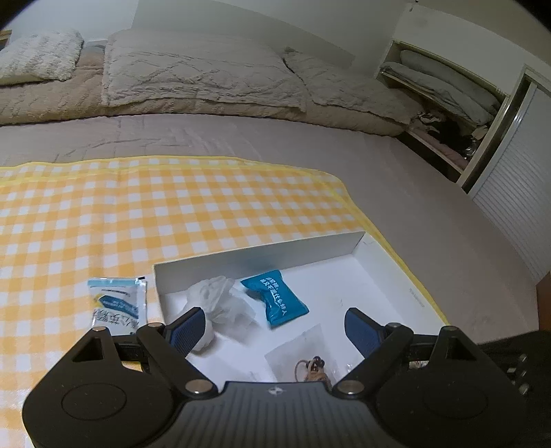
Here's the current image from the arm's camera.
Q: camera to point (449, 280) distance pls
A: 47.1 centimeters
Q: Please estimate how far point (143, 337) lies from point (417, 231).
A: 63.9 centimeters
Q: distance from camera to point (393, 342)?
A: 8.3 centimeters
